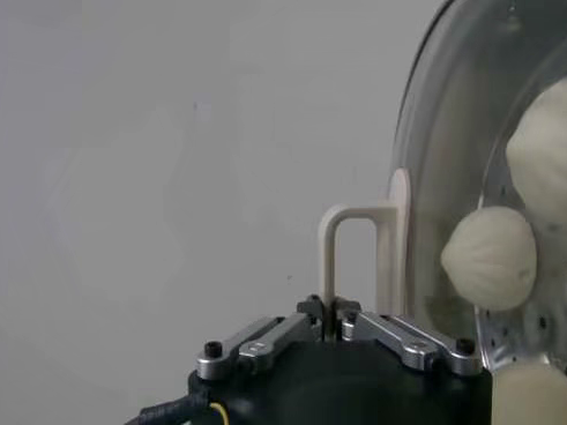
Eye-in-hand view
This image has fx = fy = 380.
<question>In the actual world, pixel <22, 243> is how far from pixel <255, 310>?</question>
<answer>Around 34.0 cm</answer>
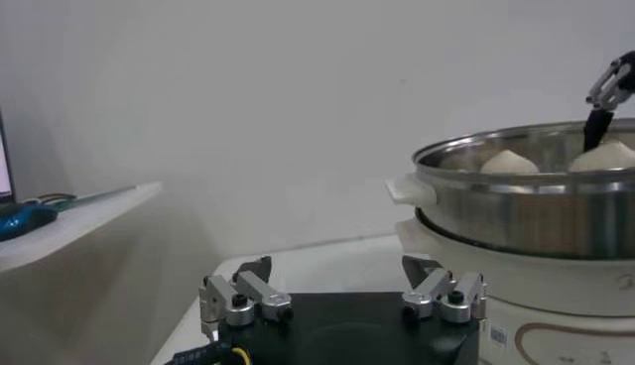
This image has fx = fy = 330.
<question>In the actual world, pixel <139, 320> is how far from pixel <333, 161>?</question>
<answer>Around 62.6 cm</answer>
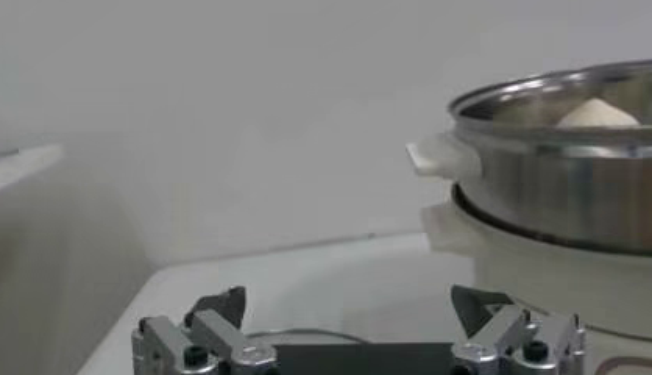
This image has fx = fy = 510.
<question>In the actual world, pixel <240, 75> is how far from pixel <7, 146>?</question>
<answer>Around 35.2 cm</answer>
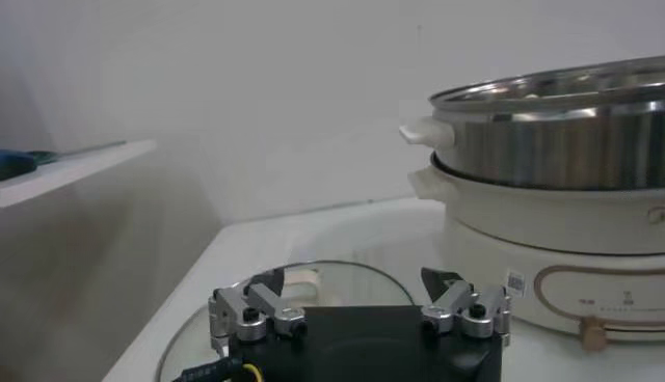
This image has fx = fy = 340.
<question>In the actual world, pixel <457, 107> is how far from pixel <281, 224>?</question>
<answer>Around 45.8 cm</answer>
